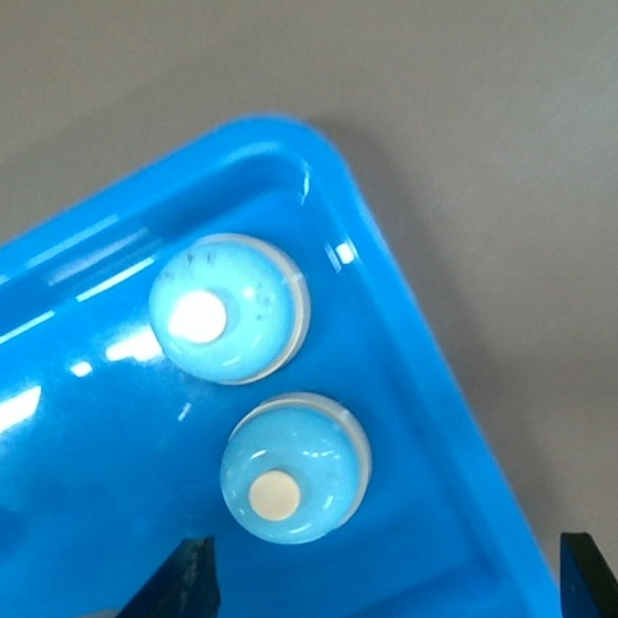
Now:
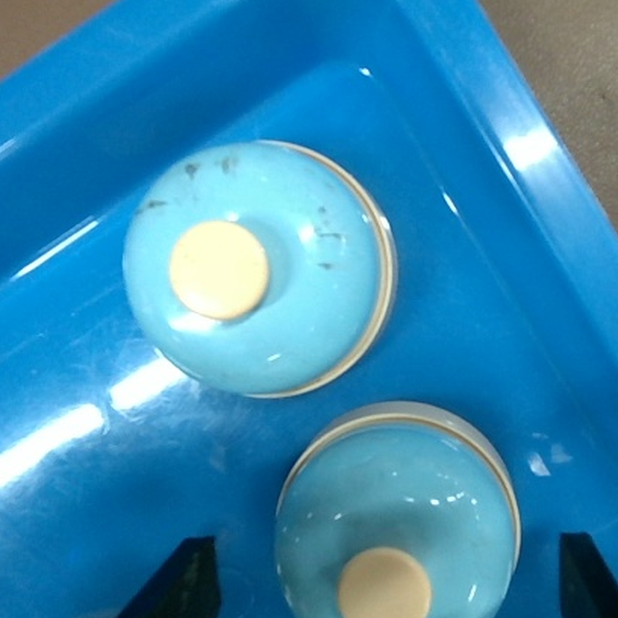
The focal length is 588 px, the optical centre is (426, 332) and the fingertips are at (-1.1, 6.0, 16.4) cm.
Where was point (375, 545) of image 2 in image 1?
[273, 469]
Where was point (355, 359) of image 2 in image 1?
[278, 365]
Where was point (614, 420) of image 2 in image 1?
[421, 415]
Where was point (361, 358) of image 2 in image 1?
[285, 364]
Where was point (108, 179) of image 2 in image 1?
[141, 246]
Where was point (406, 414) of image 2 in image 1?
[306, 400]
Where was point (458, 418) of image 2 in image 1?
[338, 405]
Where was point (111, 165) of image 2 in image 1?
[144, 239]
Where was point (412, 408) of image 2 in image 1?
[310, 397]
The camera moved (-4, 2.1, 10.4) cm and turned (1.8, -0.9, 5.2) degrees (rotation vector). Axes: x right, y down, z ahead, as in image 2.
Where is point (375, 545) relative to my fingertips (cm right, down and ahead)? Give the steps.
In image 1: (273, 469)
Lens distortion: small
Corrected for the turn = (273, 469) rotated by (-1.8, 0.9, -5.2) degrees = (296, 501)
Shift in x = 296 − 375 = -79 px
Pixels from centre = 296 − 426 = -130 px
Depth = (focal length × move right − pixels from centre × move ahead) / shift = (588 × (-4) − (-130) × 10.4) / (-79) = (-2352 − (-1352)) / (-79) = -1000 / (-79) = 12.7 cm
Right of the camera = (x − centre x) × depth / focal length = (375 − 426) × 12.7 / 588 = -1.1 cm
Down from the camera = (y − centre y) × depth / focal length = (545 − 332) × 12.7 / 588 = 4.6 cm
From the fingertips = (right, down, depth) − fingertips = (-1.1, 4.6, 12.7) − (-1.1, 6.0, 16.4) = (0.0, -1.4, -3.7) cm
Between the fingers? maybe
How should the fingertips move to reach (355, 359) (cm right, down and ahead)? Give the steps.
In image 1: (278, 365)
Lens distortion: small
Corrected for the turn = (278, 365) rotated by (-1.8, 0.9, -5.2) degrees = (292, 396)
Shift in x = 292 − 355 = -63 px
Pixels from centre = 292 − 426 = -134 px
Depth = (focal length × move right − pixels from centre × move ahead) / shift = (588 × (-4) − (-134) × 10.4) / (-63) = (-2352 − (-1393.6)) / (-63) = -958.4 / (-63) = 15.2 cm
Right of the camera = (x − centre x) × depth / focal length = (355 − 426) × 15.2 / 588 = -1.8 cm
Down from the camera = (y − centre y) × depth / focal length = (359 − 332) × 15.2 / 588 = 0.7 cm
From the fingertips = (right, down, depth) − fingertips = (-1.8, 0.7, 15.2) − (-1.1, 6.0, 16.4) = (-0.7, -5.3, -1.2) cm
Between the fingers? no
